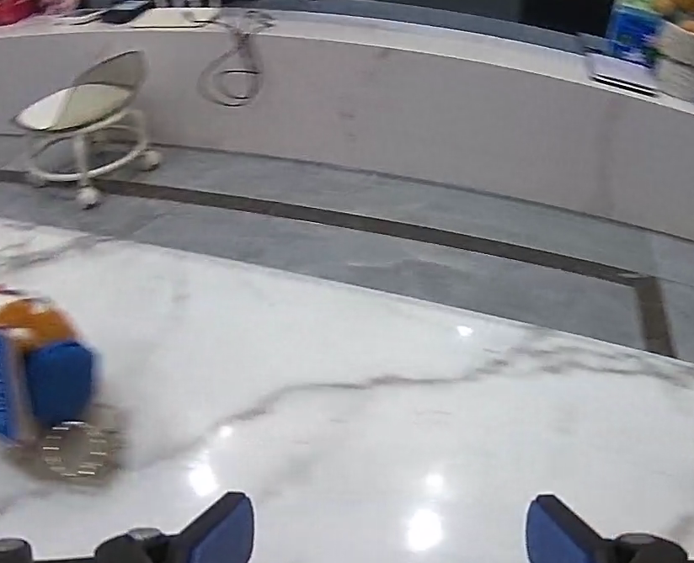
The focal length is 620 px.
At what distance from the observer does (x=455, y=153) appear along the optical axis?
136.0cm

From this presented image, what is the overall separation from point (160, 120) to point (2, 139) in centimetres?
55.4

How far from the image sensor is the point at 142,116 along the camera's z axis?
4.912 feet

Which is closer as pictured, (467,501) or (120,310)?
(467,501)

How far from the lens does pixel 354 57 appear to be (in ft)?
4.252

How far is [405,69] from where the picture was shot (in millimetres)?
1285

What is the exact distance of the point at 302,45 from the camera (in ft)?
4.288

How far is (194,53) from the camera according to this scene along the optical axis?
1.370 meters

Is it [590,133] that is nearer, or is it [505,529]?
[505,529]

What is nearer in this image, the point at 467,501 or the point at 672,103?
the point at 467,501

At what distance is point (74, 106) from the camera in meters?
1.208

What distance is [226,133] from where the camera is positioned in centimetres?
147.2

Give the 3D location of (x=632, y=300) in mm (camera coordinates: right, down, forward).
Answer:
(537, 25, 1113)

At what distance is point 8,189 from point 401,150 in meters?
0.939

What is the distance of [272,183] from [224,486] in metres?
1.143

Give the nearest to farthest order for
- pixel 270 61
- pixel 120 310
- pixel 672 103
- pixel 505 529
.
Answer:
pixel 505 529
pixel 120 310
pixel 672 103
pixel 270 61

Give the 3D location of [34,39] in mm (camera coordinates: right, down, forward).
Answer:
(-819, -653, 1437)

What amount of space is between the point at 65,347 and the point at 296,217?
1.002m

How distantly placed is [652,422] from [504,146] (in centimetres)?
107.1

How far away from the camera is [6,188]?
1379mm

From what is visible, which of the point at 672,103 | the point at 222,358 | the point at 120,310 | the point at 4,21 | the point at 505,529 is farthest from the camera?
the point at 4,21

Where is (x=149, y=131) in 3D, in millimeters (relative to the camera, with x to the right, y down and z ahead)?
(-496, -384, 1515)

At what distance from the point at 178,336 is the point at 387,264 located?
0.803m
